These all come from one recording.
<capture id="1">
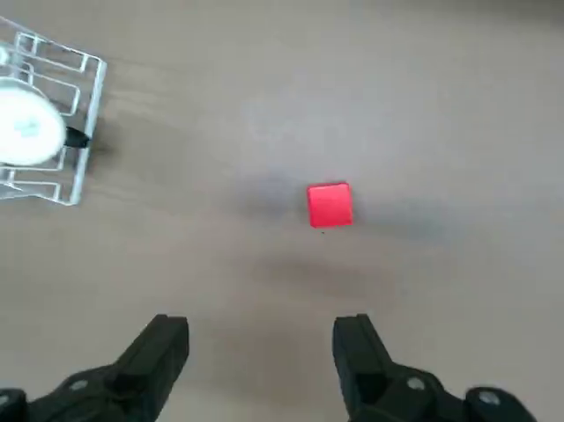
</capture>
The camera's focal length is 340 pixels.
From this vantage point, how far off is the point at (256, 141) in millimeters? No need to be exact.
498

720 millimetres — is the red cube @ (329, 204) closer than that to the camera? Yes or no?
Yes

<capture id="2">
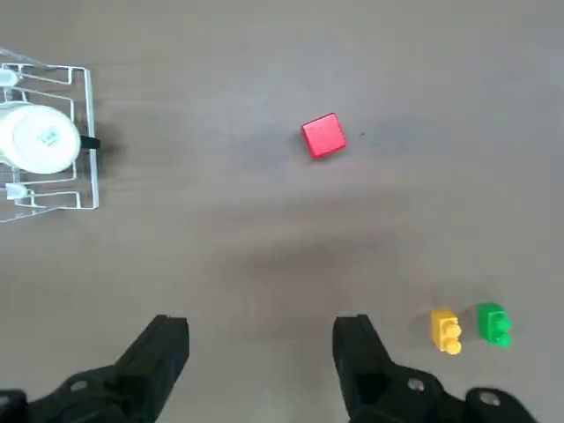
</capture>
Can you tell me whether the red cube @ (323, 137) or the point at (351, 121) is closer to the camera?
red cube @ (323, 137)

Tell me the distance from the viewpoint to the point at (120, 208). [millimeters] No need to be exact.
585

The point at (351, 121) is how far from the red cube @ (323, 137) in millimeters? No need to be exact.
129

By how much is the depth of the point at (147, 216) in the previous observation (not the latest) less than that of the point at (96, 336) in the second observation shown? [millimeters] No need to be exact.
99

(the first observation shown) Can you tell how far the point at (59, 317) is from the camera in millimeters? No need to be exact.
561

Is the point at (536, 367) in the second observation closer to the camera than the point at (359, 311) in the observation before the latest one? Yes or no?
No

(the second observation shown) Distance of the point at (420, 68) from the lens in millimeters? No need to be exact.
546

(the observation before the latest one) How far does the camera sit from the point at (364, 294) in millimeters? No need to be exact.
517

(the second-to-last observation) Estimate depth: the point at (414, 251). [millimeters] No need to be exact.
503

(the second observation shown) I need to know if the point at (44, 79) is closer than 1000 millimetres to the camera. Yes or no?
Yes

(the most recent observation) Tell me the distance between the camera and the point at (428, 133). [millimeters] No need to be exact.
565

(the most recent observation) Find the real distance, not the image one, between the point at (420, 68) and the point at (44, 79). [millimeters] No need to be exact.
605

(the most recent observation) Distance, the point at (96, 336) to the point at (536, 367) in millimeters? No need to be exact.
835

